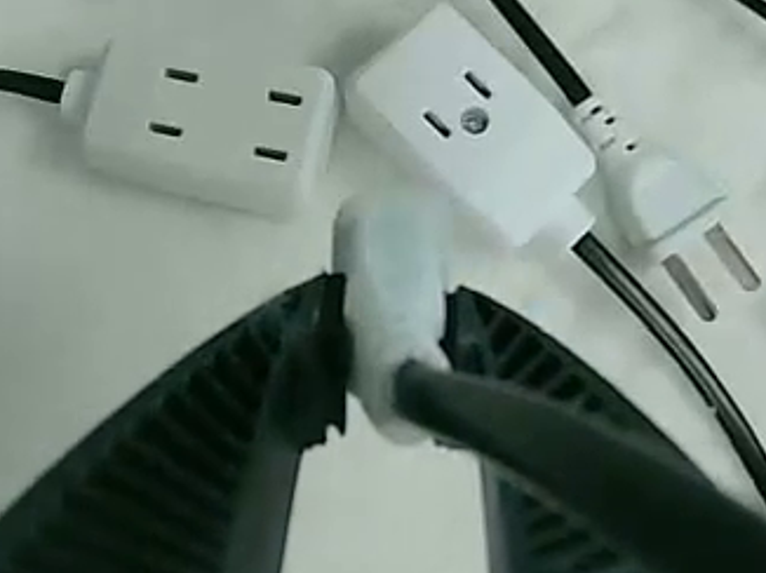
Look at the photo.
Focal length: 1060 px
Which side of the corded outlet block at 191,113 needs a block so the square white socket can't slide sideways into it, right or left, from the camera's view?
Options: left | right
right
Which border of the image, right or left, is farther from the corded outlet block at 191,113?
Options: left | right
right
